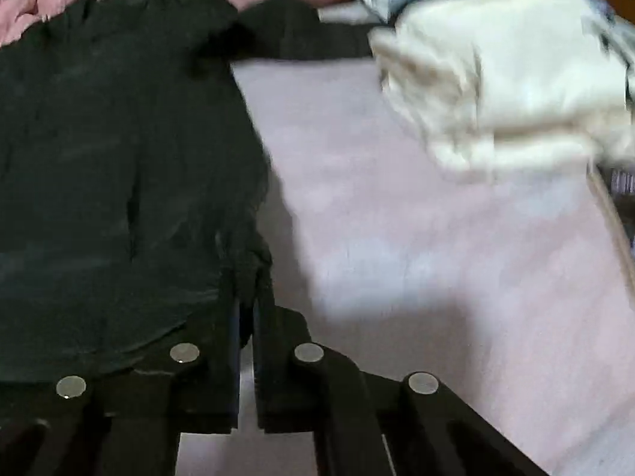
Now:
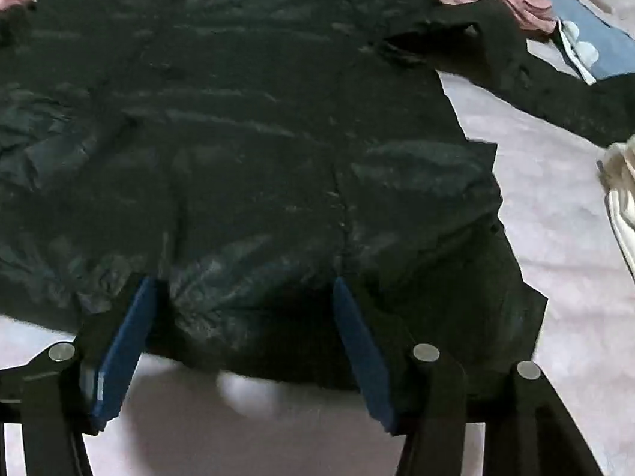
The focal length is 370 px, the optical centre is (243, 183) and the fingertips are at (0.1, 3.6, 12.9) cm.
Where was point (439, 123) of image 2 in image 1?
[228, 106]
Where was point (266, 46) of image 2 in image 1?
[108, 97]
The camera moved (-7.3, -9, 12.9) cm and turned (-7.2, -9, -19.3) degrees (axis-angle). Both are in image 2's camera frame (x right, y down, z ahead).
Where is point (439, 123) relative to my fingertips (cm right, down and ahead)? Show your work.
Match in image 1: (228, 106)
Lens distortion: too large to triangulate
Depth: about 23.3 cm
Right of the camera: about 13.9 cm
Down from the camera: about -4.3 cm
Offset = (right, down, depth) - fingertips = (13.9, -4.3, 23.3) - (0.1, 3.6, 12.9) = (13.8, -7.9, 10.4) cm
Between the fingers? no
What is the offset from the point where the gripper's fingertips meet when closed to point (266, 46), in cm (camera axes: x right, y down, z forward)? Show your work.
Match in image 1: (108, 97)
Lens distortion: too large to triangulate
Depth: about 31.0 cm
Right of the camera: about 2.0 cm
Down from the camera: about -12.1 cm
Offset = (right, down, depth) - fingertips = (2.0, -12.1, 31.0) - (0.1, 3.6, 12.9) = (1.9, -15.7, 18.1) cm
Between the fingers? no
